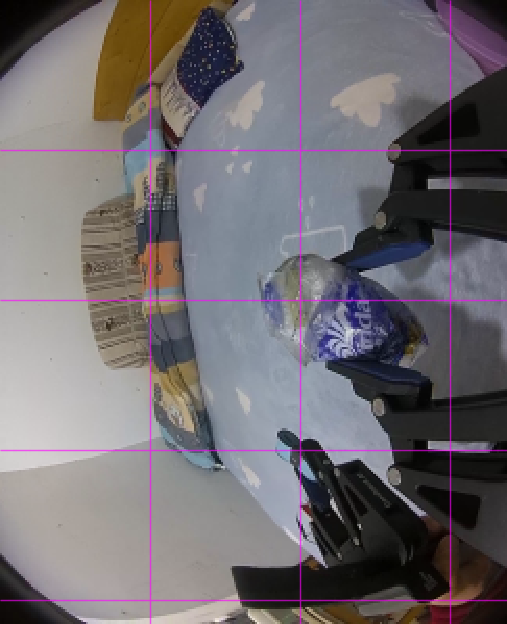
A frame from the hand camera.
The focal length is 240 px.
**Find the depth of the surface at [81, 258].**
Roughly 79 cm from the viewpoint.

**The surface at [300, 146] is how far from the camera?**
About 28 cm.

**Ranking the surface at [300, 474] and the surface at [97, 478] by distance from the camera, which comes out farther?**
the surface at [97, 478]

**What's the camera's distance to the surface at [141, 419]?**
It's 113 cm away.

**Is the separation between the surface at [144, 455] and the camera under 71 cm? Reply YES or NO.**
NO.

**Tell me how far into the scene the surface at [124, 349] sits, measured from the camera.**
That's 91 cm.

